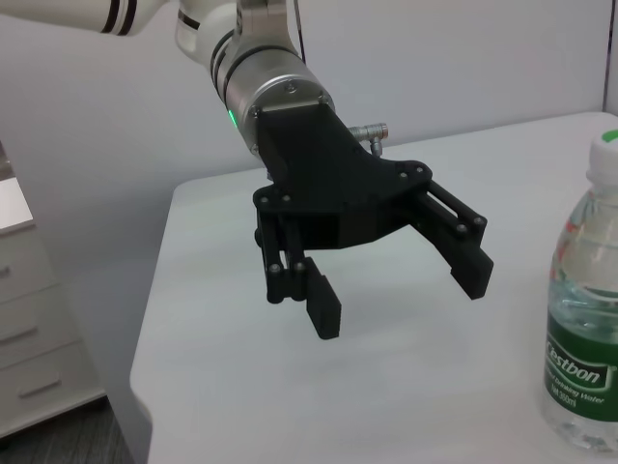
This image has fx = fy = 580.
Q1. Could you estimate how far point (381, 371) is from the camera? Tell me briefly.
A1. In camera coordinates, point (381, 371) has a depth of 41.5cm.

Q2. I'm trying to figure out how much farther back point (467, 150) is than point (232, 237). Any idea? Use a full sentence.
A2. Behind point (232, 237), at a greater camera distance, sits point (467, 150), by 13.0cm.

Q3. With point (455, 425) as zero, what's the depth of point (88, 436)? Tell me briefly.
A3. Along the viewing axis, point (88, 436) lies beyond point (455, 425) by 101.0cm.

Q4. Which one's nearer, point (585, 117) or point (282, 201)? Use a full sentence.
A4. In the depth comparison of point (585, 117) and point (282, 201), the closer one is point (282, 201).

Q5. How far does point (585, 117) sit from point (232, 237)? Tell me briefly.
A5. The 3D distance between point (232, 237) and point (585, 117) comes to 51.9cm.

Q6. How much is the distance from point (455, 425) to point (88, 436)? Tell me briefly.
A6. The 3D distance between point (455, 425) and point (88, 436) comes to 123.4cm.

Q7. Taking depth into account, what's the distance between point (467, 150) and point (282, 201)? Tell me briefly.
A7. Going straight from point (467, 150) to point (282, 201) covers 52.9cm.

